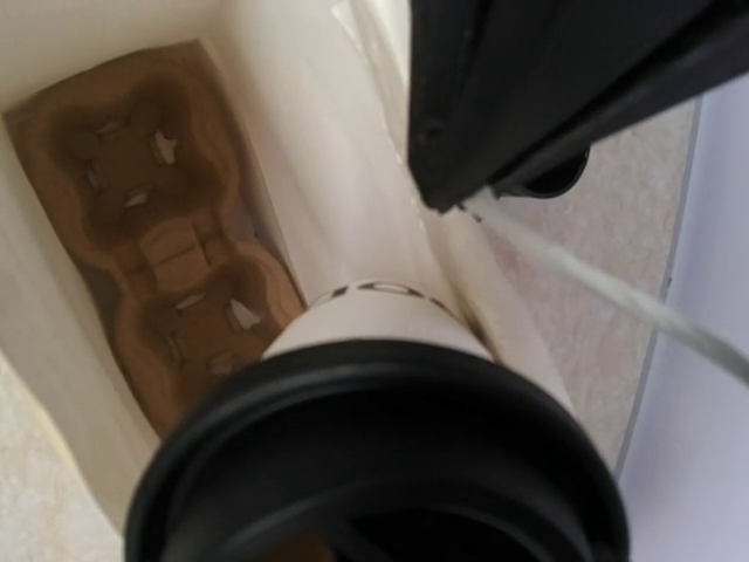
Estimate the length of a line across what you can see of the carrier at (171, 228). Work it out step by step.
Actual size ≈ 10.3 cm
Edge pixels: (81, 273), (243, 194)
Apparent size = √((243 - 81)² + (273 - 194)²) = 180 px
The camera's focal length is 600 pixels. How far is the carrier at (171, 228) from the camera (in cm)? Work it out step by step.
Depth = focal length × actual size / apparent size = 600 × 10.3 / 180 = 34.3 cm
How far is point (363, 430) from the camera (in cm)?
8.0
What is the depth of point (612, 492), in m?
0.09
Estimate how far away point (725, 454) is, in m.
0.52
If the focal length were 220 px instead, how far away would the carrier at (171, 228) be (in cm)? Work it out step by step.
Depth = focal length × actual size / apparent size = 220 × 10.3 / 180 = 12.6 cm
